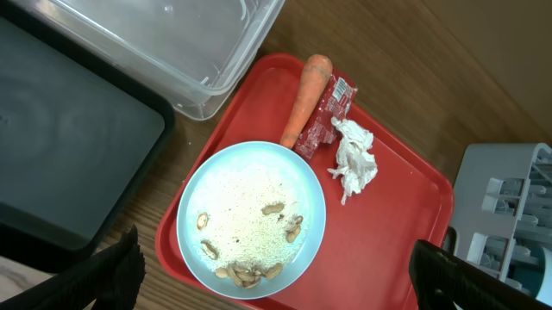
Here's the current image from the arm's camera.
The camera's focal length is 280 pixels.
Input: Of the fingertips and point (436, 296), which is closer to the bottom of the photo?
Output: Point (436, 296).
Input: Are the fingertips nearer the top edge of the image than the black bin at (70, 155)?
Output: No.
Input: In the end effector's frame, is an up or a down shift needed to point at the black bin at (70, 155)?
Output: Down.
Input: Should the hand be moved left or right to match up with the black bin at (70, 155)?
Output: Left.
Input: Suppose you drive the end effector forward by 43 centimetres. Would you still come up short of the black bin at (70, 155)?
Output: No.
